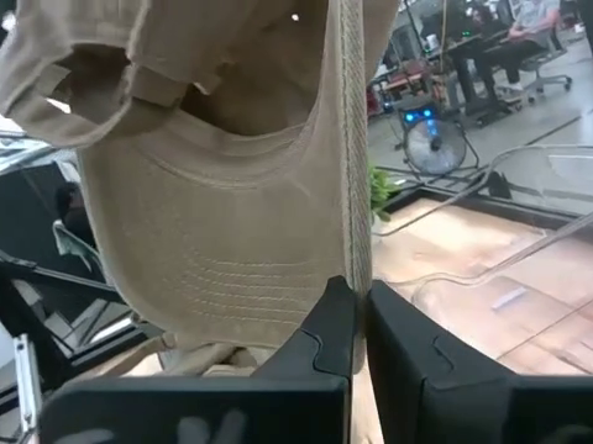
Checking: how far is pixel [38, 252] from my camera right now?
Its depth is about 3594 millimeters.
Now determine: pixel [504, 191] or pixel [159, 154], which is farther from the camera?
Pixel [504, 191], it's more distant.
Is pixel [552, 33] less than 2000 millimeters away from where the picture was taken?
No
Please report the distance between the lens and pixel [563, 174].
That's 417 millimeters.
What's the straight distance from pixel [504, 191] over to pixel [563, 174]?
It comes to 154 millimeters.
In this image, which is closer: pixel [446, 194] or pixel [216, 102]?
Closer: pixel [216, 102]
